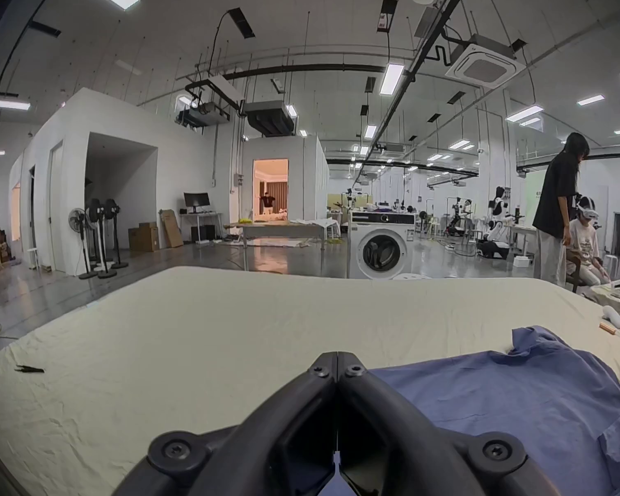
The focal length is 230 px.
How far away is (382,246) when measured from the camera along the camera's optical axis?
213.8 centimetres

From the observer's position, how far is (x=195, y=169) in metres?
5.704

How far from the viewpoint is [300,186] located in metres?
6.762

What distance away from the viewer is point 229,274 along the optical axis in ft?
3.310

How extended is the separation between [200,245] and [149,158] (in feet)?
7.951

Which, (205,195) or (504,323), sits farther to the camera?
(205,195)

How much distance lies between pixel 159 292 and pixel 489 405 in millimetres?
981

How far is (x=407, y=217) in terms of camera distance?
1.936m

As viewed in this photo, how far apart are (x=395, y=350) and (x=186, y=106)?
6898mm

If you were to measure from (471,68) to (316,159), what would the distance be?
4919 millimetres

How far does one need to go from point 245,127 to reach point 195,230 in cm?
371.4

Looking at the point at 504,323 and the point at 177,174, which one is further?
the point at 177,174

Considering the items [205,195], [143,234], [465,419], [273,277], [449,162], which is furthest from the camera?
[449,162]

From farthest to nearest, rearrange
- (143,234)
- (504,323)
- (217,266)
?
(143,234) → (217,266) → (504,323)

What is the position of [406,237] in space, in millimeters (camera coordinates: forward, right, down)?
(1958, 863, -99)

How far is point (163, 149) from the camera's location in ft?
14.603

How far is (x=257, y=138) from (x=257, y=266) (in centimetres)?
489.9

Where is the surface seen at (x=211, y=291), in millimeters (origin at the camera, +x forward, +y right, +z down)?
(793, -360, 155)

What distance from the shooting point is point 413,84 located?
5755mm

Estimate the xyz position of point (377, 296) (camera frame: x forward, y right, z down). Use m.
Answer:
(0.766, 0.230, 0.166)

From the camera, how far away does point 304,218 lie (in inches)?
271.51

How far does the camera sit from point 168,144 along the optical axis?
15.025 ft
